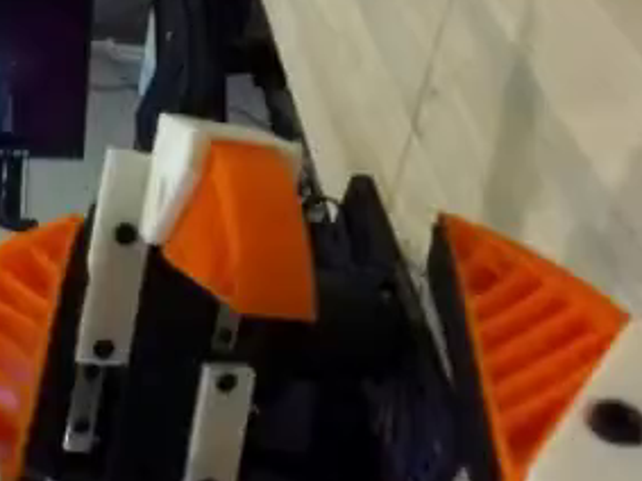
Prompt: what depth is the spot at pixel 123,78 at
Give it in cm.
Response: 243

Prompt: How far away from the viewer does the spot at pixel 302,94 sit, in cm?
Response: 67

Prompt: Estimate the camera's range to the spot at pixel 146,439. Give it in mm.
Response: 289

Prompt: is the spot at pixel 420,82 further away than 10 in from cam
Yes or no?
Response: Yes

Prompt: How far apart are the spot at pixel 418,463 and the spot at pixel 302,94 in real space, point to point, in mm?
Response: 335

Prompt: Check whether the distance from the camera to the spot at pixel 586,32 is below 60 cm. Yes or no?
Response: Yes

